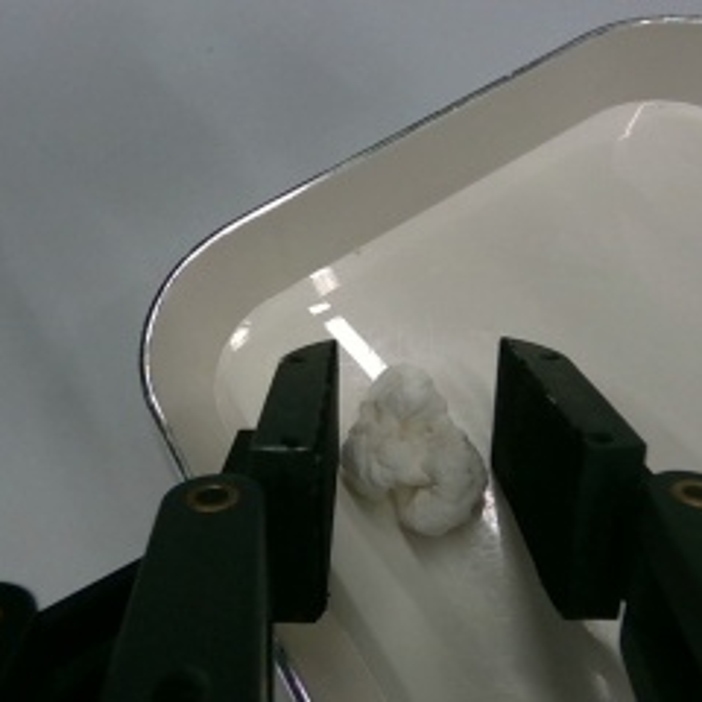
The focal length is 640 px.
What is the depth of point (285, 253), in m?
0.13
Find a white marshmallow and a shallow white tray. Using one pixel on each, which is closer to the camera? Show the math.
White marshmallow: pixel (410, 457), depth ≈ 10.5 cm
Shallow white tray: pixel (682, 212), depth ≈ 13.6 cm
Depths: 10.5 < 13.6
Closer: white marshmallow
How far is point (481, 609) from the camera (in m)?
0.10
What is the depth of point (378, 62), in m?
0.18
